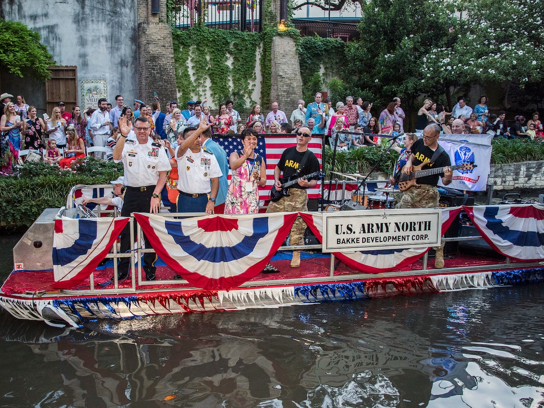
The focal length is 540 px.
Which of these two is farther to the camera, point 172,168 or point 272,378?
point 172,168

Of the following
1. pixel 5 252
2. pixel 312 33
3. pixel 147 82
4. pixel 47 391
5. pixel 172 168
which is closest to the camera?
pixel 47 391

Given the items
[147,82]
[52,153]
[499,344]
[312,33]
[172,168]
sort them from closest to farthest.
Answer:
1. [499,344]
2. [172,168]
3. [52,153]
4. [147,82]
5. [312,33]

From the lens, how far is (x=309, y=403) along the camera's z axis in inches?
197

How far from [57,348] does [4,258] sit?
4.26 metres

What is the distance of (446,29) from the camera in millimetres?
21655

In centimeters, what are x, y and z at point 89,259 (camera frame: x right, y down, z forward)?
(-215, 66, 628)

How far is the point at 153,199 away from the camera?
6.87 metres

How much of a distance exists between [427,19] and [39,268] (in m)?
18.6

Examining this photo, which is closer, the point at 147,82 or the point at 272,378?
the point at 272,378

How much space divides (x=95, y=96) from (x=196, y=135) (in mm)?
12046

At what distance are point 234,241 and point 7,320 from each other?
3.03 m

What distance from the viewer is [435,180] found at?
8.08 meters

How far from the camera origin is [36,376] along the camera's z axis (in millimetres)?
5285

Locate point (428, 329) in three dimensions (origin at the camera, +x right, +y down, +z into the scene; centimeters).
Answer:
(189, 152, 667)

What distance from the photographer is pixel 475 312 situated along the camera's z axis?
23.9ft

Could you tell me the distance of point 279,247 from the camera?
7.02 meters

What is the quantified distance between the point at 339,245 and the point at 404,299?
4.37 feet

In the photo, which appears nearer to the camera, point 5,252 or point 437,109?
point 5,252

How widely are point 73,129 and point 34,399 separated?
369 inches

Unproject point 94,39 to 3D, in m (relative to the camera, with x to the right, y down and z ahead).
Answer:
(-5.84, -5.39, 17.61)

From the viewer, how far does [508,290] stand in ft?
27.0

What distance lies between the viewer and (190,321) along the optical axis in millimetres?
6650
